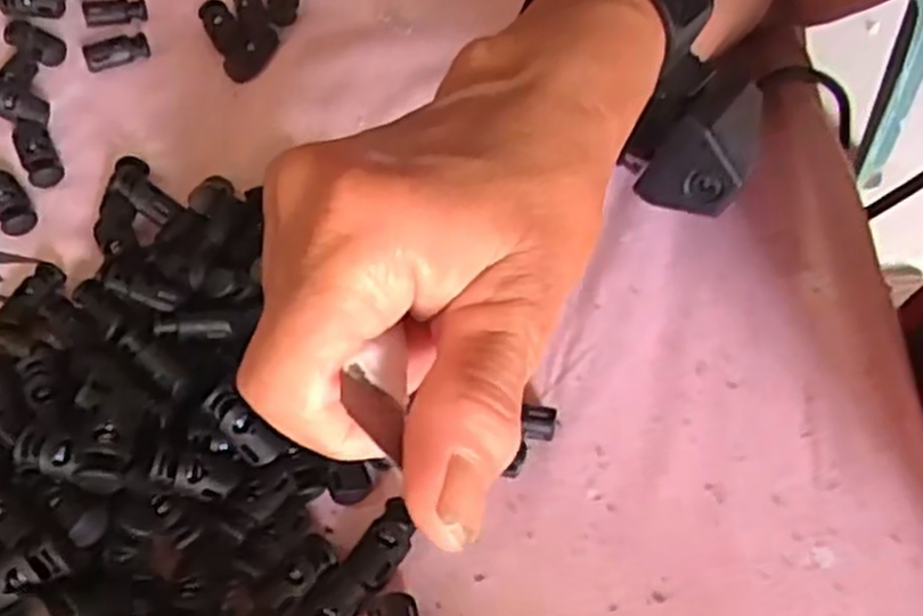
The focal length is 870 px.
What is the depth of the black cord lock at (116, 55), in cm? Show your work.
Edges: (84, 60), (148, 43)
True span ≈ 2.9 cm
Span in pixels = sqrt((148 - 84)^2 + (60 - 43)^2) = 66 px
Depth = focal length * true span / span in pixels = 870 * 2.9 / 66 = 38.2 cm
